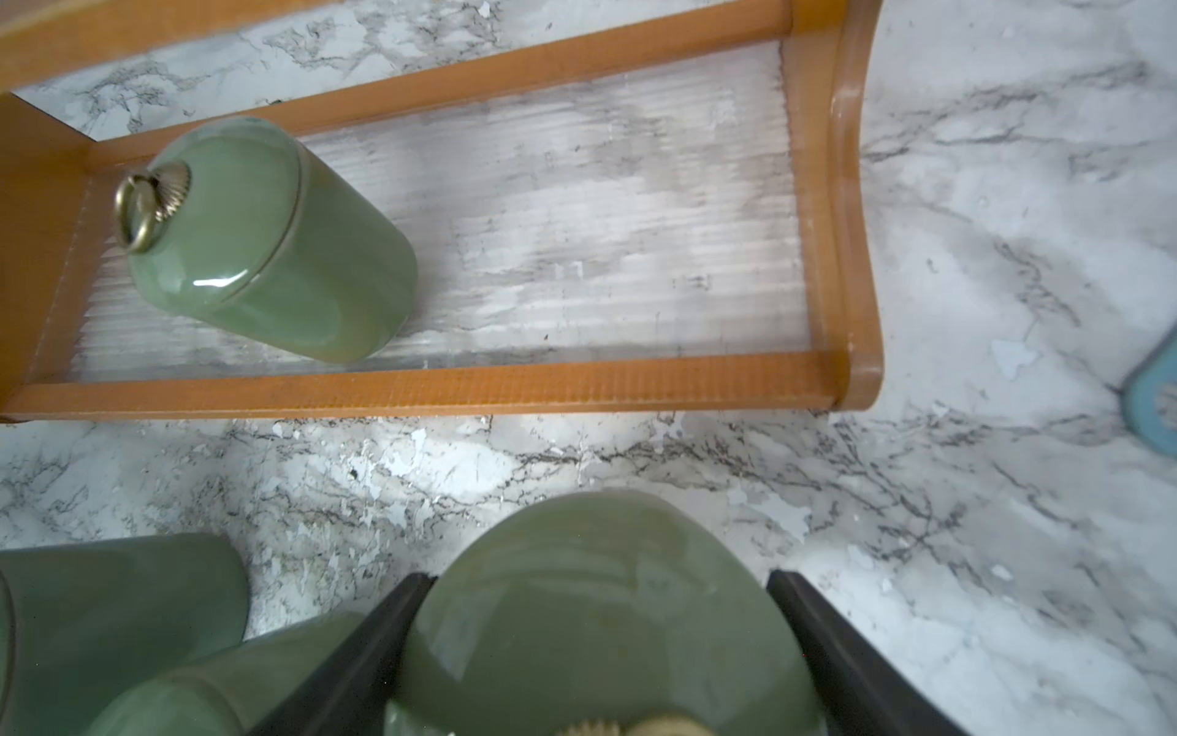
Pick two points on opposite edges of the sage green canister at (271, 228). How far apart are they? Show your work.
Real size ≈ 7.0 cm
Opposite edges: (237, 333), (299, 143)
Apparent size = sqrt((299 - 237)^2 + (333 - 143)^2) = 200 px
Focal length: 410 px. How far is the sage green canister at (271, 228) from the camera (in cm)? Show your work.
Depth = focal length * real size / apparent size = 410 * 7.0 / 200 = 14.3 cm
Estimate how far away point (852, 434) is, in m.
0.169
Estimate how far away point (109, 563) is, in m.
0.172
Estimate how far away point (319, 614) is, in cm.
18.8
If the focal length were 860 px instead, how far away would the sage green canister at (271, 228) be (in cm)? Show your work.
Depth = focal length * real size / apparent size = 860 * 7.0 / 200 = 30.1 cm
